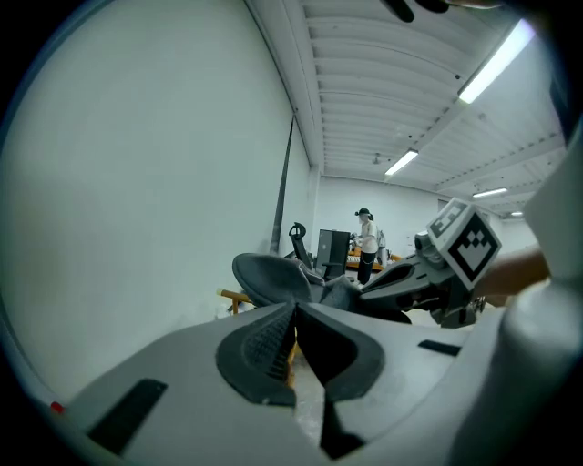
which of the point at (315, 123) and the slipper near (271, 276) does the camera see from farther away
The farther one is the point at (315, 123).

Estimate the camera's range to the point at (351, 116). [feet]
About 5.7 ft from the camera.

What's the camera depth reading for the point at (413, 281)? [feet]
It's roughly 0.4 ft from the lens.

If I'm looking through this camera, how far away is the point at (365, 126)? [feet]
The point at (365, 126) sits about 6.1 ft away.

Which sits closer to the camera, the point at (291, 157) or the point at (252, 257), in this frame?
The point at (252, 257) is the nearer one.

